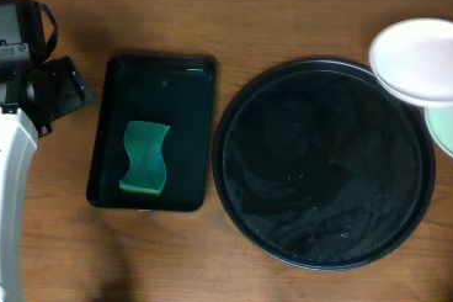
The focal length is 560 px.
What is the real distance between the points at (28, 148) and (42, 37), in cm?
14.9
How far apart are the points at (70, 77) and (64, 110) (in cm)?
4.8
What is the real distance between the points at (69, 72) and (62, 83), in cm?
3.2
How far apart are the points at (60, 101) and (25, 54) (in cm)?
13.7
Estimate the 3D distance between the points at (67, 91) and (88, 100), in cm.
3.4
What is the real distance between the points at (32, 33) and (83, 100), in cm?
14.7
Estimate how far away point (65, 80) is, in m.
0.694
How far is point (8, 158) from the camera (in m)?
0.471
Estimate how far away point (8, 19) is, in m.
0.560
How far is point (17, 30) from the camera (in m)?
0.561
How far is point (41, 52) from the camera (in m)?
0.595
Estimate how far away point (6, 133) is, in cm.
47.8
